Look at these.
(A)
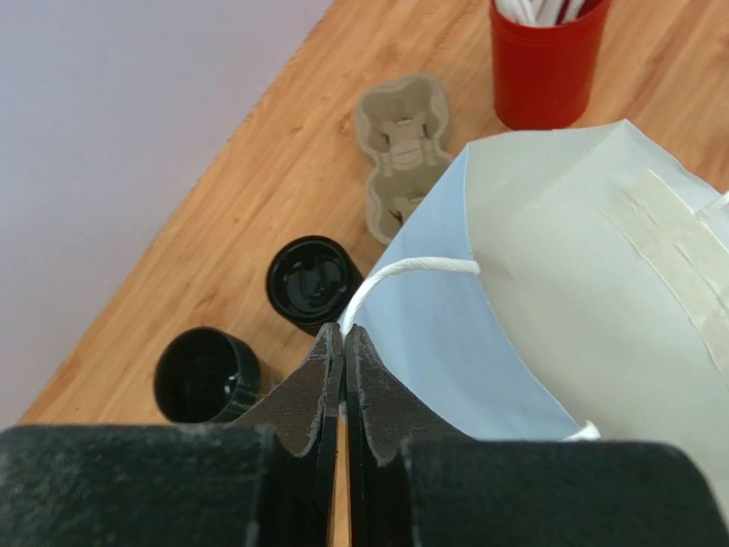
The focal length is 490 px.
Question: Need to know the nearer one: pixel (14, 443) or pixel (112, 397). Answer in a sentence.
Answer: Of pixel (14, 443) and pixel (112, 397), the camera is closer to pixel (14, 443).

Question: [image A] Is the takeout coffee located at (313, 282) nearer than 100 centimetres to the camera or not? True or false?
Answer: True

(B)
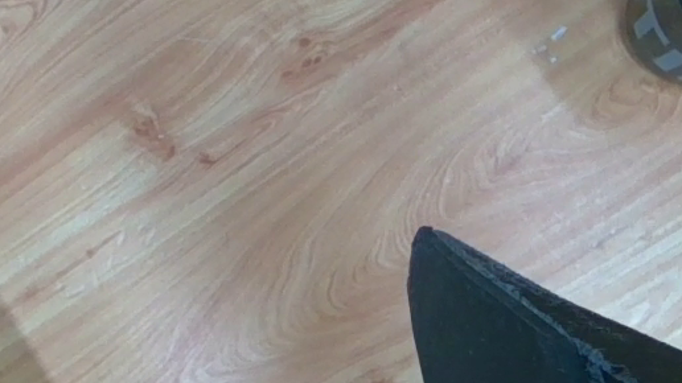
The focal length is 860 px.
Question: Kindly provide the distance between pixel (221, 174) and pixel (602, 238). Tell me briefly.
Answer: Straight-line distance, pixel (221, 174) to pixel (602, 238): 18.7 centimetres.

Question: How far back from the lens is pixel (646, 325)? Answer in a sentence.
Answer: The distance between the lens and pixel (646, 325) is 44.6 centimetres.

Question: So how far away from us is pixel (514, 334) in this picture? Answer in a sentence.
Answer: From the lens, pixel (514, 334) is about 10.9 centimetres away.

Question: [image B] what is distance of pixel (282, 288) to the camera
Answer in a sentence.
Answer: Seen from the camera, pixel (282, 288) lies at a depth of 43.6 centimetres.

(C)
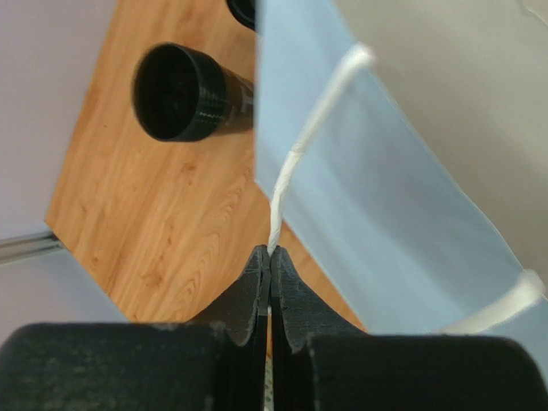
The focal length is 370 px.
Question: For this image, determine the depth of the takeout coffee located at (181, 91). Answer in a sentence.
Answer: From the lens, the takeout coffee located at (181, 91) is about 38.3 centimetres away.

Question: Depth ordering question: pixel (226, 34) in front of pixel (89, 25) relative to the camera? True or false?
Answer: True

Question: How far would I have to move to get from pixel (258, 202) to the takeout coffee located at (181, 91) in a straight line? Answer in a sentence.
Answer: Taking depth into account, pixel (258, 202) and the takeout coffee located at (181, 91) are 15.7 centimetres apart.

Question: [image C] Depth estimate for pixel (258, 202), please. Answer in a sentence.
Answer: The camera's distance to pixel (258, 202) comes out to 46.0 centimetres.

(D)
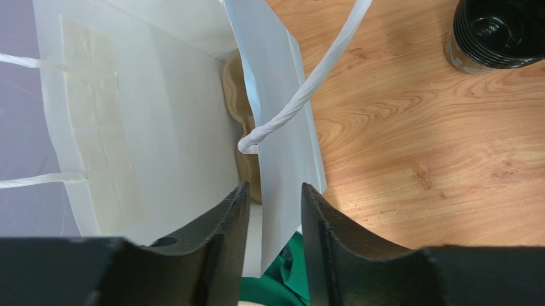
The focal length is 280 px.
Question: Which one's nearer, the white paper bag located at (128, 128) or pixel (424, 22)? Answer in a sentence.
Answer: From the camera's viewpoint, the closer of the white paper bag located at (128, 128) and pixel (424, 22) is the white paper bag located at (128, 128).

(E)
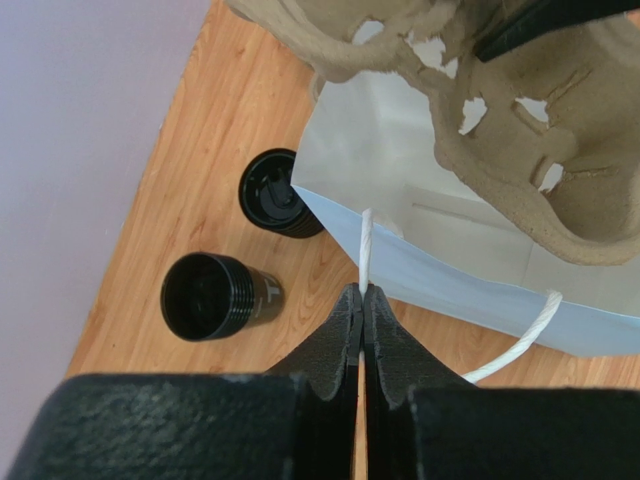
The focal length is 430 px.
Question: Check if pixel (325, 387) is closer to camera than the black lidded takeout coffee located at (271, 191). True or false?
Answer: True

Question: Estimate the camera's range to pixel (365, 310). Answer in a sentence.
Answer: Pixel (365, 310) sits 11.7 centimetres from the camera.

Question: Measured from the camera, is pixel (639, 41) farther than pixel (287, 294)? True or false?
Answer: False

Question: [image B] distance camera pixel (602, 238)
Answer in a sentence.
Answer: Pixel (602, 238) is at a depth of 44.8 centimetres.

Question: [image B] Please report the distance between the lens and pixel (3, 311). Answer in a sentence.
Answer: Relative to the camera, pixel (3, 311) sits at a depth of 42.5 centimetres.

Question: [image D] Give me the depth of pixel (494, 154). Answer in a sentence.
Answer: Seen from the camera, pixel (494, 154) lies at a depth of 32.5 centimetres.

